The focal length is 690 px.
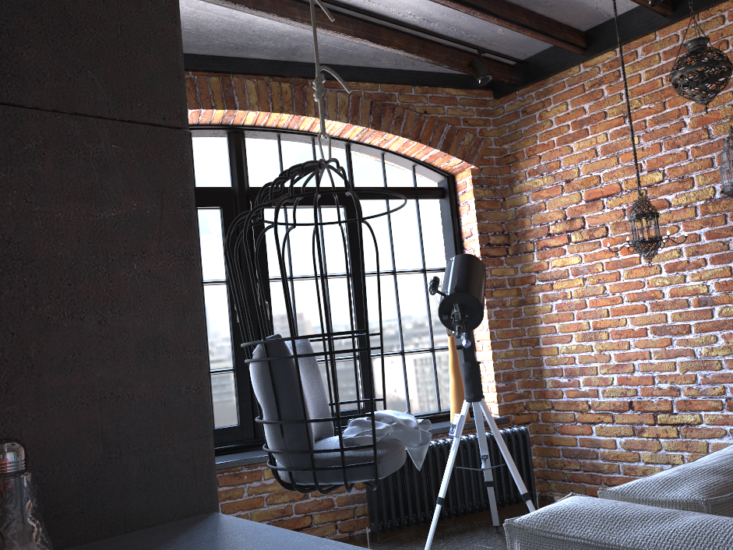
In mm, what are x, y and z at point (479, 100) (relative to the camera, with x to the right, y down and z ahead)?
(744, -1150, 4557)

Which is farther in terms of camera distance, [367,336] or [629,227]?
[629,227]

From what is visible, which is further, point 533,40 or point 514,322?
point 514,322

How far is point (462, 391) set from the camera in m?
4.23

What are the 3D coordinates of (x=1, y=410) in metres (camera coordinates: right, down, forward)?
(-0.39, 0.14, 0.74)

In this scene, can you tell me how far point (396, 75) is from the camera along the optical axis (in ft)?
14.1

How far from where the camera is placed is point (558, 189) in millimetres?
4219

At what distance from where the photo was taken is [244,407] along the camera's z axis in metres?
3.96

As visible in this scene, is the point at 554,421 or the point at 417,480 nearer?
the point at 417,480

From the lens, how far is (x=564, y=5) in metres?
3.69

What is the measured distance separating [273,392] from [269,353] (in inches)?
5.1

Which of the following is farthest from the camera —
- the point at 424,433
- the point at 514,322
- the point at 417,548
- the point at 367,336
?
the point at 514,322

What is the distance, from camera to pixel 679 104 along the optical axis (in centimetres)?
365

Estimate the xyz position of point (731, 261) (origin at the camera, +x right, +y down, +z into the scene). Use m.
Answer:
(1.83, -0.07, 3.45)

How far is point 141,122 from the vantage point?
2.93 feet

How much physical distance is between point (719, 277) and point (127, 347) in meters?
3.38

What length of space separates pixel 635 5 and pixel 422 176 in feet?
5.59

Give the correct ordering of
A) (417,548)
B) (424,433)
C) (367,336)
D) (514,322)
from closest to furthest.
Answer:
(367,336), (424,433), (417,548), (514,322)

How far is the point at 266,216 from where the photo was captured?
42.2 metres

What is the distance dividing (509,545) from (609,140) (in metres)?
3.09

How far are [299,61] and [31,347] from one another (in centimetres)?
355

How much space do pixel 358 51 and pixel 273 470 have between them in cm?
254

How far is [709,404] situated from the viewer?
3530 mm
